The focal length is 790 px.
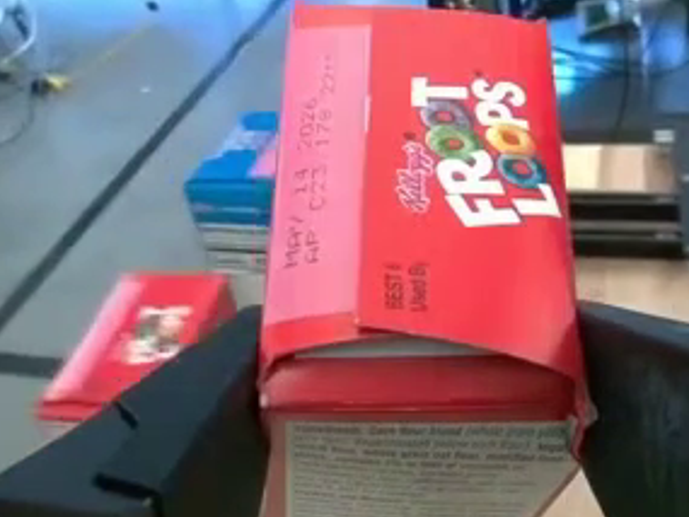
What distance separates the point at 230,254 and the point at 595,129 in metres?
2.19

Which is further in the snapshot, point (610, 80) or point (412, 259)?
point (610, 80)

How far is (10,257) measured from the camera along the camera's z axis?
2457 mm

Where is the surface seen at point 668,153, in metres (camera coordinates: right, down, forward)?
(0.330, -0.108, 0.792)

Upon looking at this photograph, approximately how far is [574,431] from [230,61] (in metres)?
3.60

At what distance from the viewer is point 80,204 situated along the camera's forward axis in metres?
2.66

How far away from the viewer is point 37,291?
228.0cm

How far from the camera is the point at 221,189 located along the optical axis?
0.35 m

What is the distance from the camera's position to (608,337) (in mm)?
89

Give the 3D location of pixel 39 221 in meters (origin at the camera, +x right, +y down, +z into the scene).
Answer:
(-1.023, -0.128, 2.614)

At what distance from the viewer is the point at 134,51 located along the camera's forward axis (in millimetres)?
3842

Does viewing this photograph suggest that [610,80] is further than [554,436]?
Yes

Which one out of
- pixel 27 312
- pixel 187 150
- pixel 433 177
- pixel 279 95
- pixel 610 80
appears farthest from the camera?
pixel 279 95

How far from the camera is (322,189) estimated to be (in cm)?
10.4

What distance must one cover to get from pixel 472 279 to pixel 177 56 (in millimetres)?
3831

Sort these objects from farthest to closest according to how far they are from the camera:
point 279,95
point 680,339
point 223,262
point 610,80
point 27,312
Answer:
point 279,95, point 610,80, point 27,312, point 223,262, point 680,339

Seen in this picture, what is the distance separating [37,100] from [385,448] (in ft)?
12.40

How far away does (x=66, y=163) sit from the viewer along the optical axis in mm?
2954

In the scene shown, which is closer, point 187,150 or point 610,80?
point 610,80

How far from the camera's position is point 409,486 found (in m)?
0.12

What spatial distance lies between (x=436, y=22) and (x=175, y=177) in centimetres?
266.2

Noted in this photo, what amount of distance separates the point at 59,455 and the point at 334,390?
36 mm

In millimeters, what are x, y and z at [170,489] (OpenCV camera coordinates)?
(-13, 18, 62)
